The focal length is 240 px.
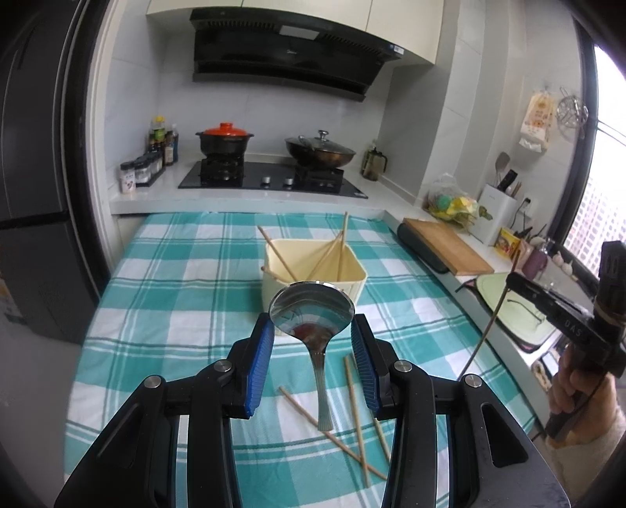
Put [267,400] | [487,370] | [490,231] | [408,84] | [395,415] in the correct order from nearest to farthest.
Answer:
1. [395,415]
2. [267,400]
3. [487,370]
4. [490,231]
5. [408,84]

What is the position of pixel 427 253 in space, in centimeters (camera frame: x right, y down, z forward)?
(35.5, -1.5, 67.8)

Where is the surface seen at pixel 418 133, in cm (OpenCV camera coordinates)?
(51.3, -59.7, 95.7)

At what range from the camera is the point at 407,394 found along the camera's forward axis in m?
0.06

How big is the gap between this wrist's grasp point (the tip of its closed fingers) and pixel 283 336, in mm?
304

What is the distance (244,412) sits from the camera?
0.06m

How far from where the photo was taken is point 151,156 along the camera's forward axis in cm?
74.8

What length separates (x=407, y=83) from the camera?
950 mm

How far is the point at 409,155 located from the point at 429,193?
0.714 feet

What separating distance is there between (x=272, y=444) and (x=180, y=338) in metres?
0.23

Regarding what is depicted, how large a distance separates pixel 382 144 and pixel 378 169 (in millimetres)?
165

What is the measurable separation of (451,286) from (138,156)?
1199 mm

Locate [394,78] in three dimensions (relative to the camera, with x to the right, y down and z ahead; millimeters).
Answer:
(480, -1044, 1048)

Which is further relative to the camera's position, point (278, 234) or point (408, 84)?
point (408, 84)

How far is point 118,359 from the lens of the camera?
0.910ft

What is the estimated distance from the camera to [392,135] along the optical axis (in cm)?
115.7

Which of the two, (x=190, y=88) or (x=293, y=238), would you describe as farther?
(x=190, y=88)

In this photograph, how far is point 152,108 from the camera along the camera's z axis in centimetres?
80.4

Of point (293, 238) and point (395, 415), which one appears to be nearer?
point (395, 415)

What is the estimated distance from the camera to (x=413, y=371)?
70 millimetres

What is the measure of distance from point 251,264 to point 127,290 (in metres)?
0.30

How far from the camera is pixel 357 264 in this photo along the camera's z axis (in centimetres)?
42.8

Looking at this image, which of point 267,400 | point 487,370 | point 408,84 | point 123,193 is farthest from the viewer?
point 408,84

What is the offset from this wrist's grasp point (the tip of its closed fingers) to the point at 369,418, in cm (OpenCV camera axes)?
(9.0, 20.8, 17.0)

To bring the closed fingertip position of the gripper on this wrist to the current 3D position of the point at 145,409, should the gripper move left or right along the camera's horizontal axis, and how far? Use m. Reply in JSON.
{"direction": "left", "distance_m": 0.048}

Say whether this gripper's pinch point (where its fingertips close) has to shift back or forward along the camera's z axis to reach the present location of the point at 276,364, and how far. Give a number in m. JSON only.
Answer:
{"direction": "forward", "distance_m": 0.231}

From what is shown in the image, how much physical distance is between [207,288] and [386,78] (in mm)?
1432
